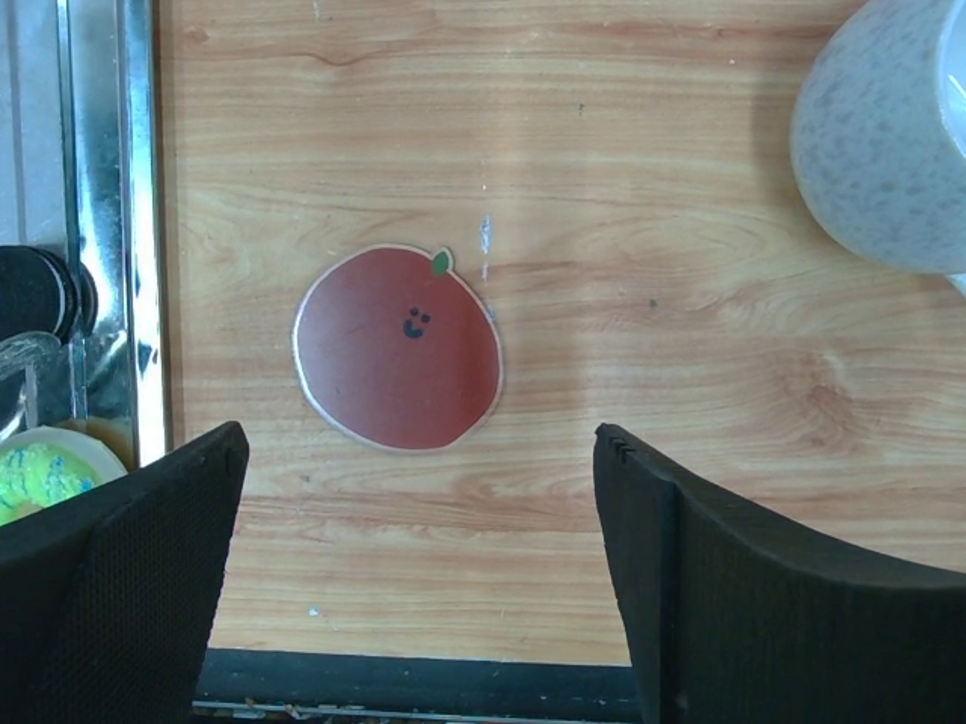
### Suppose the white mug was accidentally set down in the black cookie's spot. To return it, should it go right or left in this view?
Right

### If a robot that mixes up left and right were told to grab the one on the left in this view, which of the black cookie or the white mug would it grab?
The white mug

### If a gradient fades the image to black at its top edge, which of the black cookie or the white mug would be dimmed more?
The white mug

